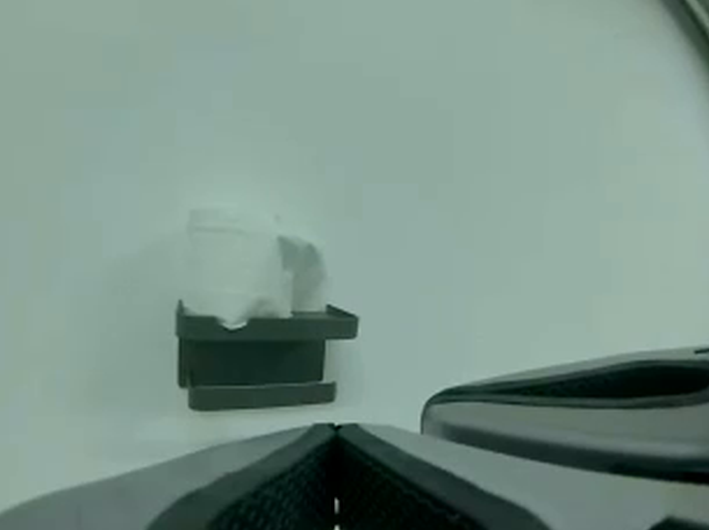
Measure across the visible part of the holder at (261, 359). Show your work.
Actual size ≈ 17.3 cm
Opposite edges: (177, 356), (325, 358)
Size in the image = √((325 − 177)² + (358 − 356)²) = 148 px
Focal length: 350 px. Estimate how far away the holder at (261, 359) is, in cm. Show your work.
Distance from the camera = focal length × actual size ÷ size in the image = 350 × 17.3 ÷ 148 = 40.9 cm
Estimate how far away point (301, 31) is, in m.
0.418
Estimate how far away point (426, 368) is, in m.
0.485
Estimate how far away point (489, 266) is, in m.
0.531
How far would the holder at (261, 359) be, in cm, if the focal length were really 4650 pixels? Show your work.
Distance from the camera = focal length × actual size ÷ size in the image = 4650 × 17.3 ÷ 148 = 543.5 cm
